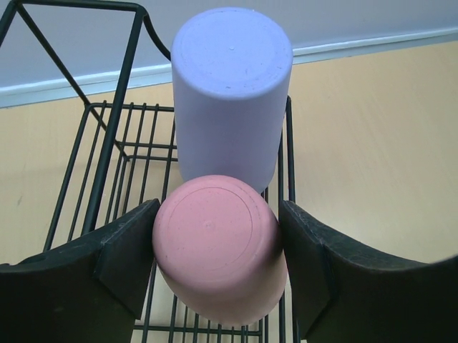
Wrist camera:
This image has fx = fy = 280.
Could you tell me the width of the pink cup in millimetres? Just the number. 54
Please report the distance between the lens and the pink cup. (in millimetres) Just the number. 115
